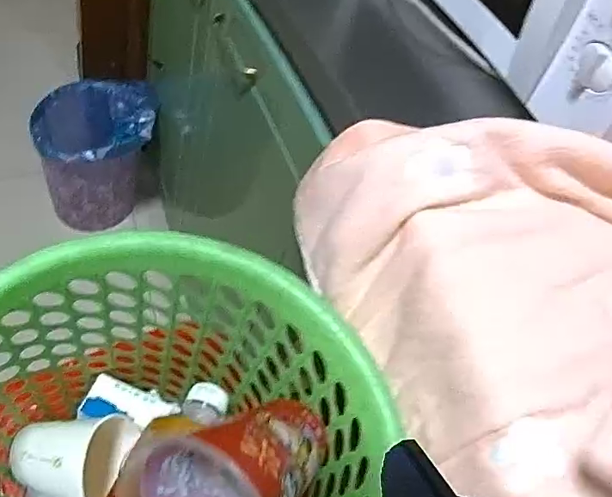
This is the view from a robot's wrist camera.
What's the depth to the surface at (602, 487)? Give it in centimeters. The surface at (602, 487) has a depth from the camera of 25.1 cm.
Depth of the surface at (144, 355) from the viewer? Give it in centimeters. Looking through the camera, the surface at (144, 355) is about 37.3 cm away.
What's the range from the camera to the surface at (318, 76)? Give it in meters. The surface at (318, 76) appears at a camera distance of 0.415 m.
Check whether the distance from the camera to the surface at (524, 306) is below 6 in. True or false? False.
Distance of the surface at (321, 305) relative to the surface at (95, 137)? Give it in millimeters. Taking depth into account, the surface at (95, 137) and the surface at (321, 305) are 980 mm apart.
